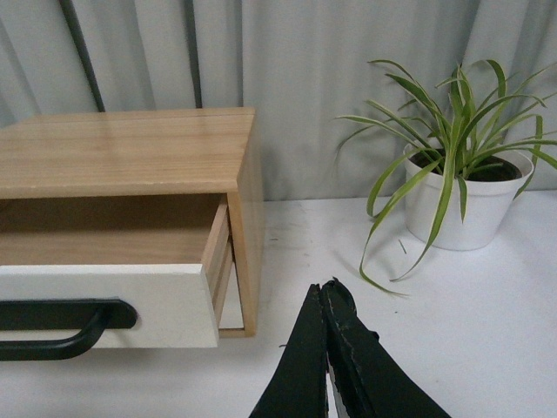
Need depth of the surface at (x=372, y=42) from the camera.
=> The depth is 52.9 cm.
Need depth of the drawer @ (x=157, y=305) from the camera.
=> The depth is 24.0 cm.
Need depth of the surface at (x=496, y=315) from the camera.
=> The depth is 43.7 cm.
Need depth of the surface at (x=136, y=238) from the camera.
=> The depth is 37.6 cm.
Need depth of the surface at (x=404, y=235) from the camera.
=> The depth is 58.9 cm.
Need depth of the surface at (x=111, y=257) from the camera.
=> The depth is 34.9 cm.
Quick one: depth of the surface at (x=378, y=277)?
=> Maybe 50.4 cm.
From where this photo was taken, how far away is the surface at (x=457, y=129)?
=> The surface at (x=457, y=129) sits about 47.8 cm away.
